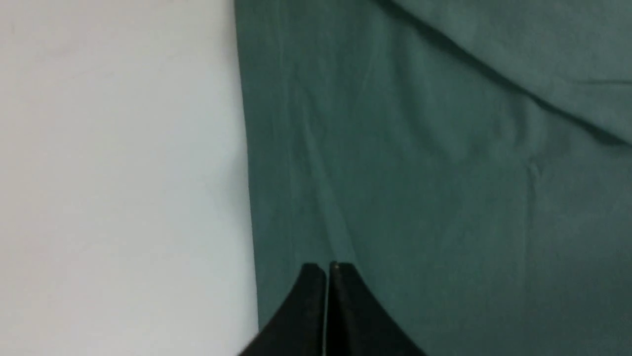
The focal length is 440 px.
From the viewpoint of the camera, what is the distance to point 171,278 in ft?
0.81

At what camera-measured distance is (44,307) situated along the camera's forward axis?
0.25 m

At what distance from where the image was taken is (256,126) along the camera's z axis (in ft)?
0.77

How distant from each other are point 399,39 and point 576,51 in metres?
0.09

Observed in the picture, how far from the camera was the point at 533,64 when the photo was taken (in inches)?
9.03

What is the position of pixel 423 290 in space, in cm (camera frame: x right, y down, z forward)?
(5.9, 6.0, 24.9)

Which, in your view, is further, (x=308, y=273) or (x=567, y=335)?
(x=567, y=335)

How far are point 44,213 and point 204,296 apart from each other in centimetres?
9.7

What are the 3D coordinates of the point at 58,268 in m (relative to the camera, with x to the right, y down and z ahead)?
(-0.143, 0.047, 0.247)

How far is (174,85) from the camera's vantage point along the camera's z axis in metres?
0.23

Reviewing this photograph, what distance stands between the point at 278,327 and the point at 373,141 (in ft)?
0.54

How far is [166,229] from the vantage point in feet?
0.80

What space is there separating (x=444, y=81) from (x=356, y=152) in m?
0.06

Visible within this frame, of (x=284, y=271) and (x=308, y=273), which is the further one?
(x=284, y=271)

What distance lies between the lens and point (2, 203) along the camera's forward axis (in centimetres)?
24.2

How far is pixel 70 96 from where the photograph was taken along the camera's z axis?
233 mm

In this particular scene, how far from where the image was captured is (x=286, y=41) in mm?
229

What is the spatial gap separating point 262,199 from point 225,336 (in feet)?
0.27

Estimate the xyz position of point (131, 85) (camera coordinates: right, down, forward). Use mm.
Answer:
(-97, -51, 232)

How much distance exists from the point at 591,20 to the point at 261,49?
0.17m

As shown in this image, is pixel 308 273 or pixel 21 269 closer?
pixel 308 273
